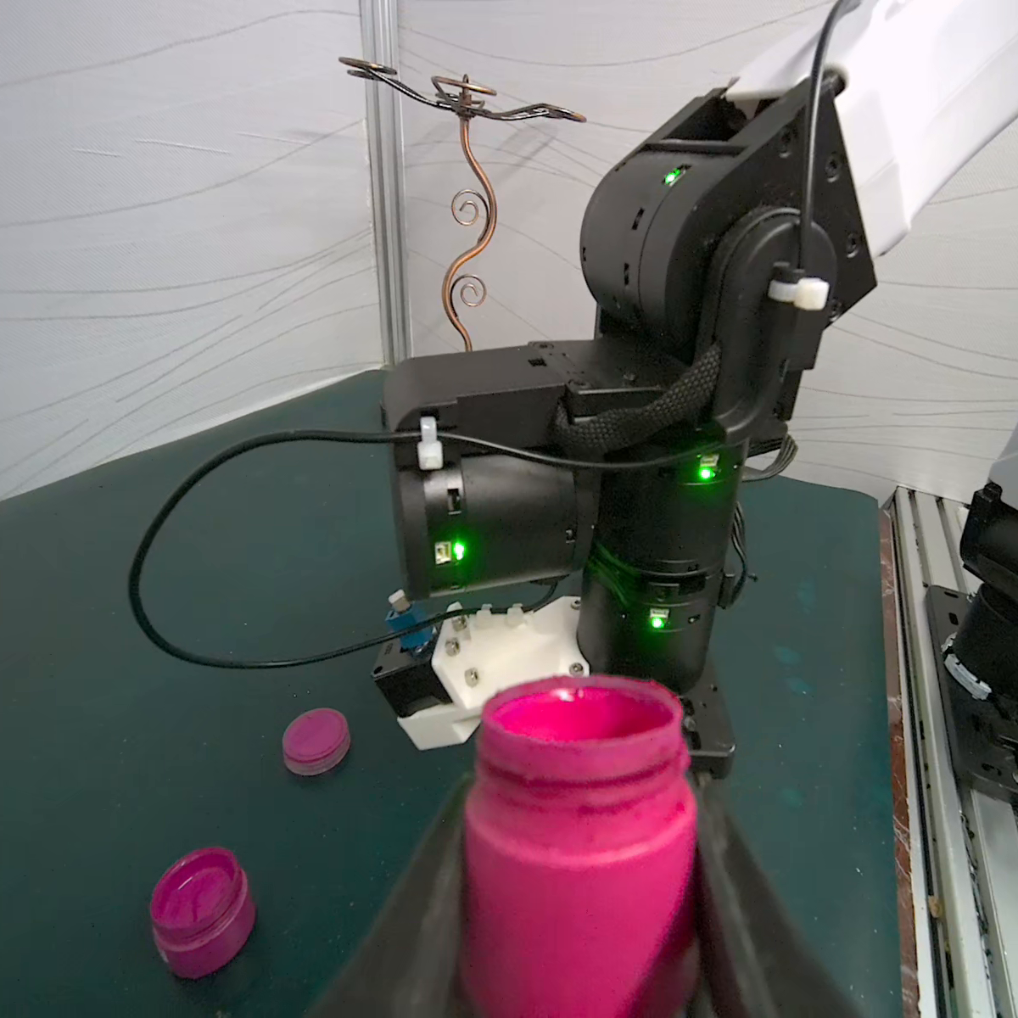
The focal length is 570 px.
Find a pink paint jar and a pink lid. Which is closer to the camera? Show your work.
Pink paint jar: at (596, 842), depth ≈ 7.3 cm
Pink lid: at (320, 733), depth ≈ 31.4 cm
Comparison: 7.3 < 31.4
Closer to the camera: pink paint jar
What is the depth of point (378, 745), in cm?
32.3
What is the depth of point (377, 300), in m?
0.844
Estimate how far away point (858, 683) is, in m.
0.403
